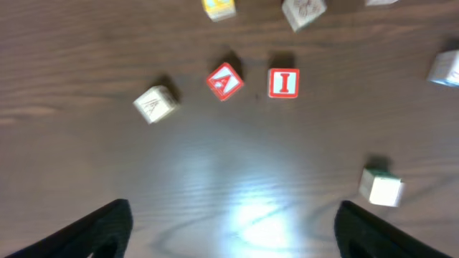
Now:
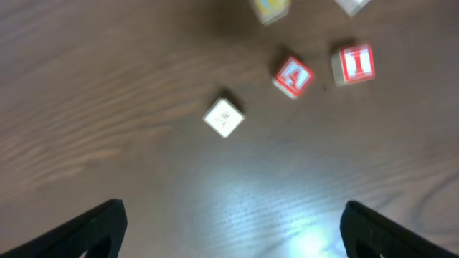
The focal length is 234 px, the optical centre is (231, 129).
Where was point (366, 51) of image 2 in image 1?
[294, 74]
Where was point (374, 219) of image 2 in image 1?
on the gripper
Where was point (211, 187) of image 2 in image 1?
[137, 163]
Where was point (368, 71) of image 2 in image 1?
[292, 91]
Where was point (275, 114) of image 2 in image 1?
[206, 110]
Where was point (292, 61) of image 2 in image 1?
[224, 67]
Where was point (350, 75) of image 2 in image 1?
[274, 91]
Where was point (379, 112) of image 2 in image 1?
[299, 129]
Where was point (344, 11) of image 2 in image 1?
[290, 26]
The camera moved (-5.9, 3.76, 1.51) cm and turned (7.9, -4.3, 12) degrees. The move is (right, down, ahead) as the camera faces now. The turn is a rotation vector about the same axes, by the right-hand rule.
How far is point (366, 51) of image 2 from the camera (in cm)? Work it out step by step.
Same point in image 1: (294, 74)
Lens distortion: small
With the camera's turn undone = (294, 74) rotated by (-7.9, 4.3, -12) degrees = (302, 93)
Shift in x = 302 - 366 = -64 px
Pixels from centre = 302 - 231 = 71 px
Depth = (focal length × move right - pixels from centre × move ahead) / shift = (234 × (-5.9) - 71 × 1.51) / (-64) = (-1380.6 - 107.21) / (-64) = -1487.81 / (-64) = 23.2 cm
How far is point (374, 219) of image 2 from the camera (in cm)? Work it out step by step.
Same point in image 1: it moves with the camera, so can't triangulate
Depth ≈ 7.5 cm
